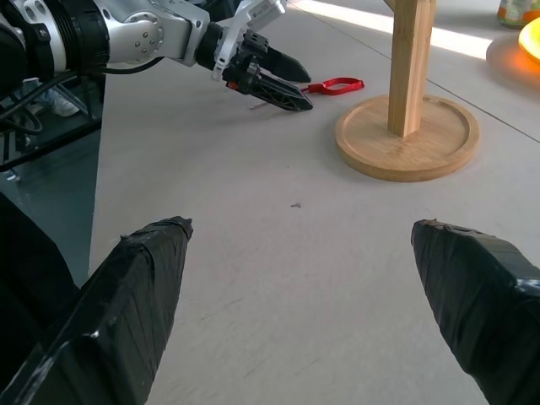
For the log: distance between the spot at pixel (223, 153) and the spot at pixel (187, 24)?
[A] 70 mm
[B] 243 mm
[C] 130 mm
[C]
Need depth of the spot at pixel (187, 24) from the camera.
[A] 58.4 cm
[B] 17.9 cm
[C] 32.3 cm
[C]
